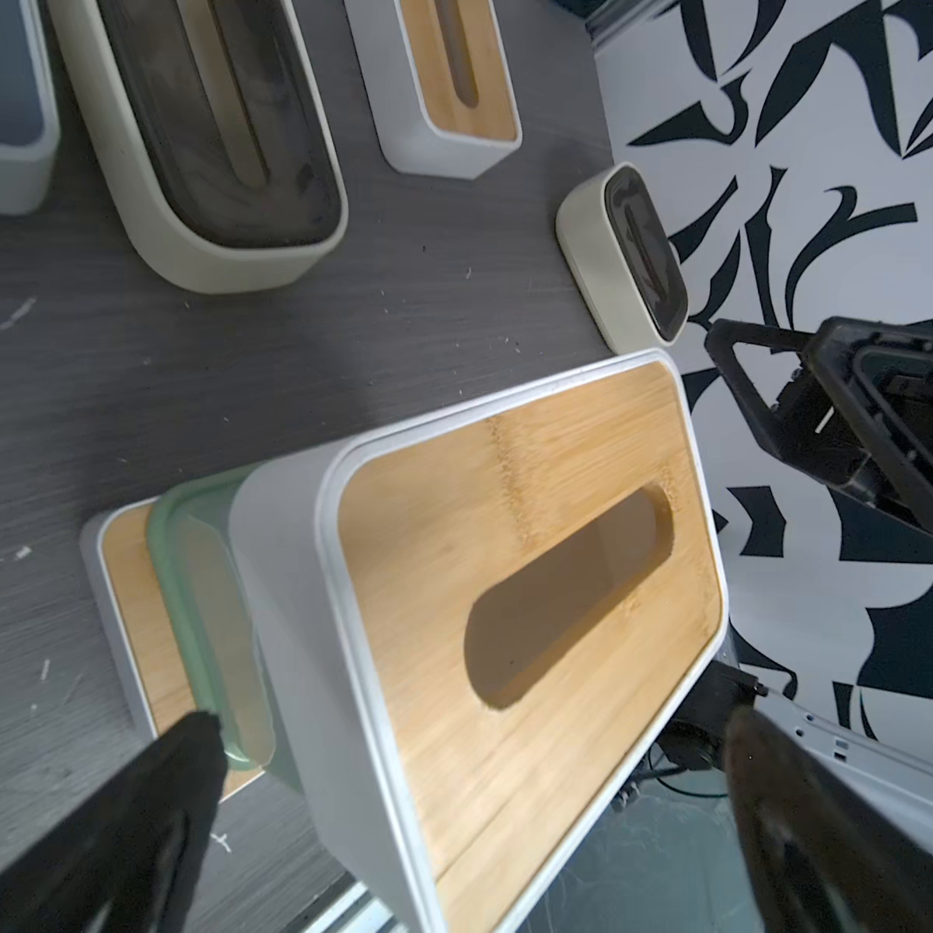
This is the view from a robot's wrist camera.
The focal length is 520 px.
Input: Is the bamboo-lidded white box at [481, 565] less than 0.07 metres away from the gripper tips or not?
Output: Yes.
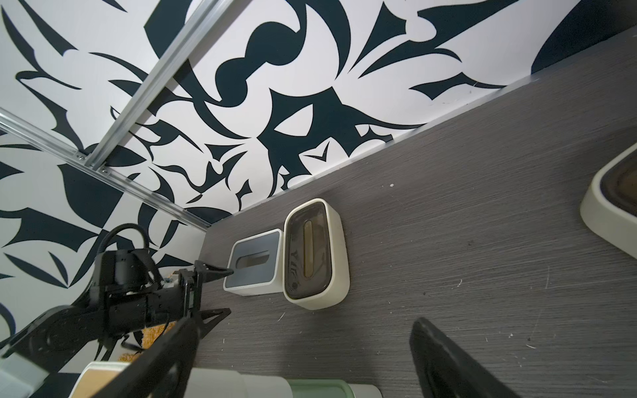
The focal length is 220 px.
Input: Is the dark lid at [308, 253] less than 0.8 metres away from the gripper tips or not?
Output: Yes.
